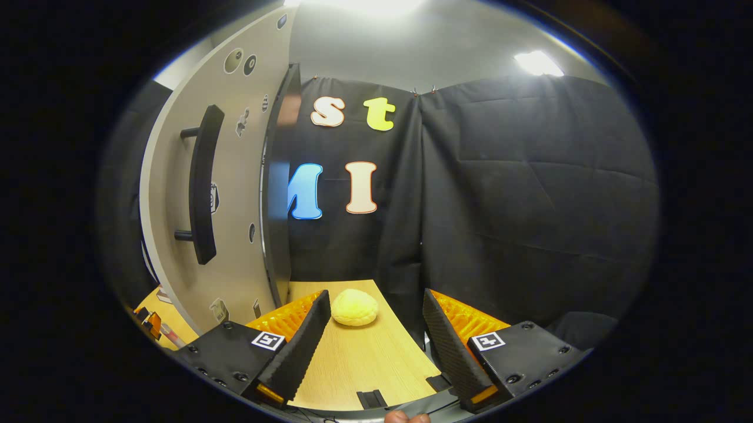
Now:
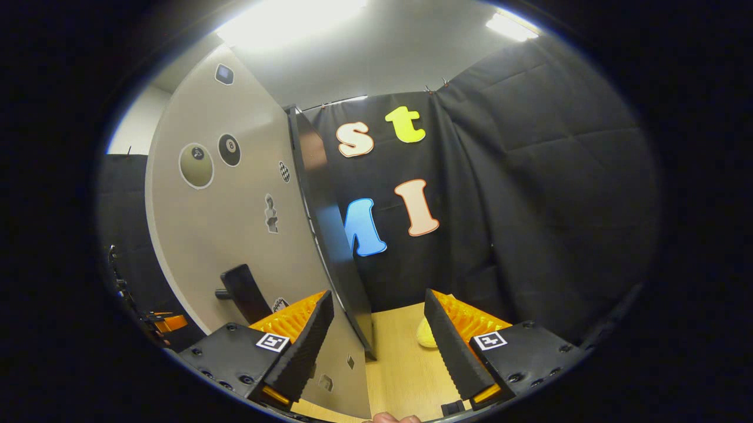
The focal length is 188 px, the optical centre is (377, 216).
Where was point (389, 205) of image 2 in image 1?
[336, 177]
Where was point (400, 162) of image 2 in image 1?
[360, 143]
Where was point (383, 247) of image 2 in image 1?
[318, 214]
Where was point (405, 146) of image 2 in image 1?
[370, 131]
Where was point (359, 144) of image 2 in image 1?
[330, 116]
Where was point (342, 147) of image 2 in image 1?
[314, 115]
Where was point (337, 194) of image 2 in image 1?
[293, 153]
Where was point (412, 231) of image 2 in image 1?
[349, 208]
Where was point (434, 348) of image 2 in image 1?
[344, 322]
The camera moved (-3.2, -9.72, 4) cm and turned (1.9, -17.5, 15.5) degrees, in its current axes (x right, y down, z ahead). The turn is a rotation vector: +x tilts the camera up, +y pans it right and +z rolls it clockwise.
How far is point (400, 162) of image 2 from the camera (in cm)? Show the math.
Same point in image 1: (360, 143)
Lens distortion: too large to triangulate
Estimated depth ≈ 93.9 cm
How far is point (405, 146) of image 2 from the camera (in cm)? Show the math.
Same point in image 1: (370, 131)
Lens distortion: too large to triangulate
Estimated depth ≈ 94.2 cm
